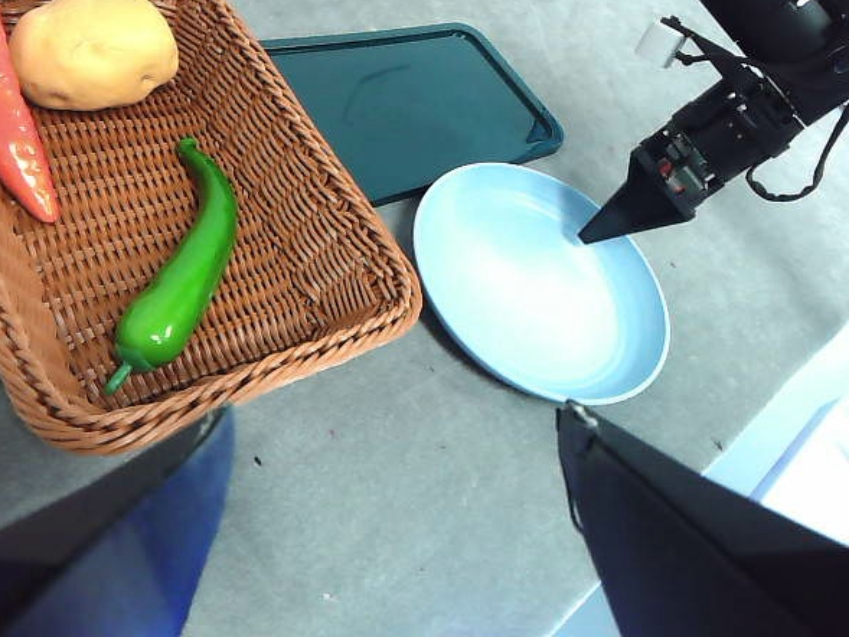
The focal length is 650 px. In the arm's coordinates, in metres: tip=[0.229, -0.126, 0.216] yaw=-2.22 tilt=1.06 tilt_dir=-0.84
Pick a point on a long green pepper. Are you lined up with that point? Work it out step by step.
Long green pepper: pixel (159, 323)
Going straight down, the gripper lands at: (242, 634)
Gap right in the picture ≈ -0.063 m
Gap up in the picture ≈ 0.116 m
Picture right, in the arm's axes = (cos(yaw), sin(yaw)) = (cos(-2.22), sin(-2.22)) = (-0.605, -0.797)
Picture up, in the arm's axes = (-sin(yaw), cos(yaw)) = (0.797, -0.605)
Move = gap right × picture right + gap up × picture up = -0.063 × (-0.605, -0.797) + 0.116 × (0.797, -0.605) = (0.131, -0.020) m
New position = tip + move = (0.229, -0.126) + (0.131, -0.020) = (0.360, -0.146) m
Distance to move = √(0.131² + (-0.020)²) = 0.133 m
Lined up (within 0.02 m)? 0.133 ≥ 0.02, so no
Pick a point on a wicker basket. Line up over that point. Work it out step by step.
Wicker basket: pixel (319, 290)
Going straight down, the gripper lands at: (242, 634)
Gap right in the picture ≈ 0.014 m
Gap up in the picture ≈ 0.174 m
Picture right, in the arm's axes = (cos(yaw), sin(yaw)) = (cos(-2.22), sin(-2.22)) = (-0.605, -0.797)
Picture up, in the arm's axes = (-sin(yaw), cos(yaw)) = (0.797, -0.605)
Move = gap right × picture right + gap up × picture up = 0.014 × (-0.605, -0.797) + 0.174 × (0.797, -0.605) = (0.130, -0.116) m
New position = tip + move = (0.229, -0.126) + (0.130, -0.116) = (0.359, -0.242) m
Distance to move = √(0.130² + (-0.116)²) = 0.174 m
Lined up already (within 0.02 m)? 0.174 ≥ 0.02, so no
